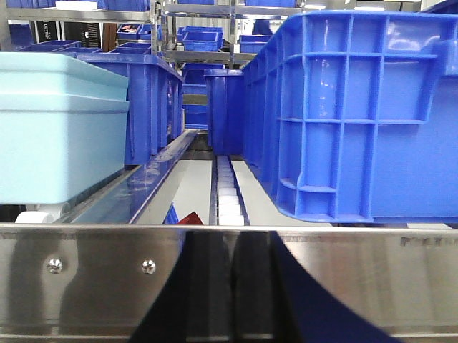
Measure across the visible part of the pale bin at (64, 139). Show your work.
Physical span ≈ 12.3 cm
Edge pixels: (64, 56), (64, 201)
Apparent span = 201 − 56 = 145 px
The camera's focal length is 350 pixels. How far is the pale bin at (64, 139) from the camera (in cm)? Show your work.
Depth = focal length × physical span ÷ apparent span = 350 × 12.3 ÷ 145 = 29.7 cm
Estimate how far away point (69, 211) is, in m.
0.31
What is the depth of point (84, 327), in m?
0.22
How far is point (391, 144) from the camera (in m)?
0.29
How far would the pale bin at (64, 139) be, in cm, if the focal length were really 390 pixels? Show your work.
Depth = focal length × physical span ÷ apparent span = 390 × 12.3 ÷ 145 = 33.1 cm
